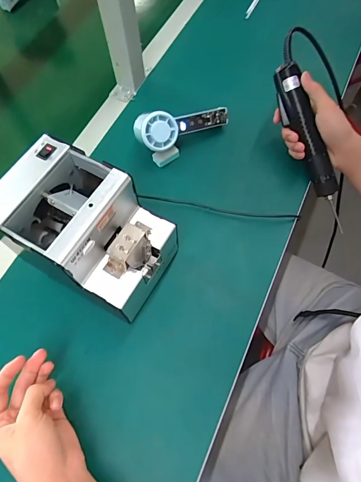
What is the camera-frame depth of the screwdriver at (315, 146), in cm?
50.6
